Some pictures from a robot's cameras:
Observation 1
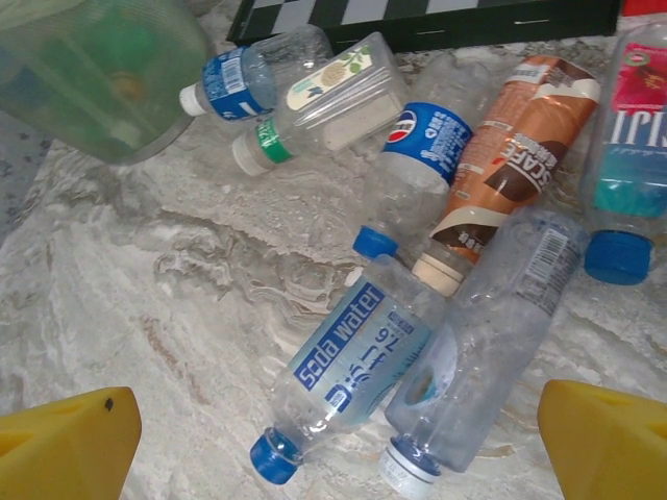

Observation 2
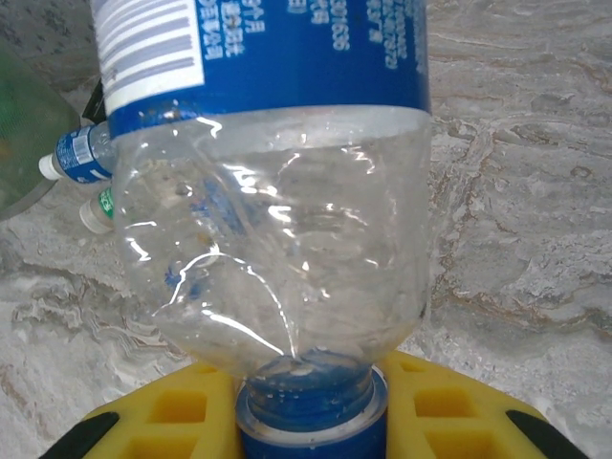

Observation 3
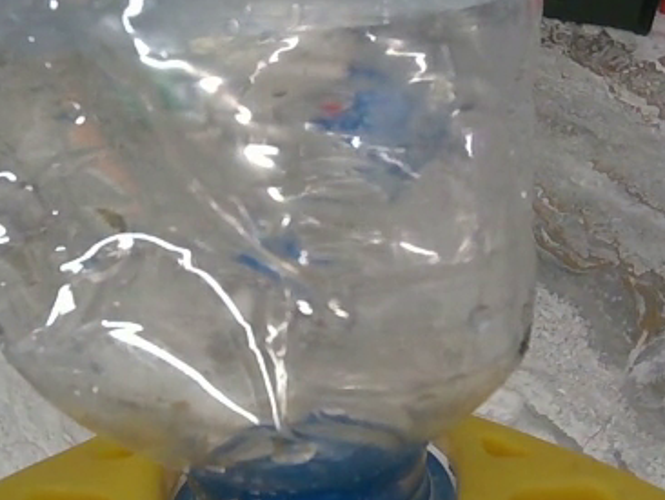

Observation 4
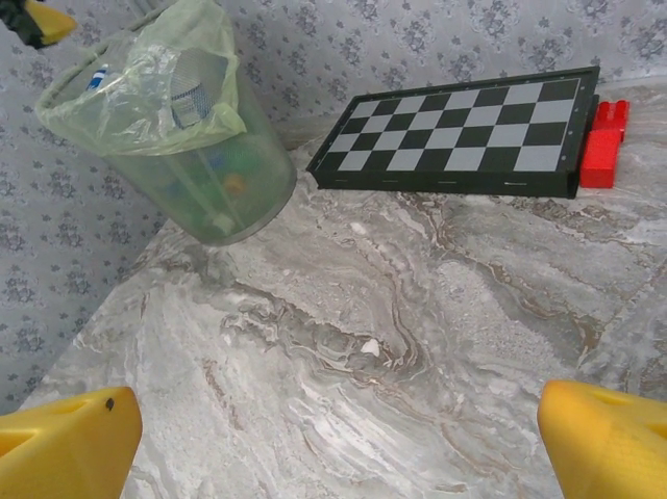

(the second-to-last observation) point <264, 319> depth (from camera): 0.06 meters
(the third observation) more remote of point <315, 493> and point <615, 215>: point <615, 215>
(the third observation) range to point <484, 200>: 0.07 meters
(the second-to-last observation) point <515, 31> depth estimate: 0.07 meters
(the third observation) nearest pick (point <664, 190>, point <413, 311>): point <413, 311>
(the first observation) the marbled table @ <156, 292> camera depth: 0.41 meters
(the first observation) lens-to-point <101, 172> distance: 0.51 meters
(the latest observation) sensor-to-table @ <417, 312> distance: 0.43 meters
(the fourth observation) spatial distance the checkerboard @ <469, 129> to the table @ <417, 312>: 0.25 meters
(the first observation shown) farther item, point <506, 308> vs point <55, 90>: point <55, 90>
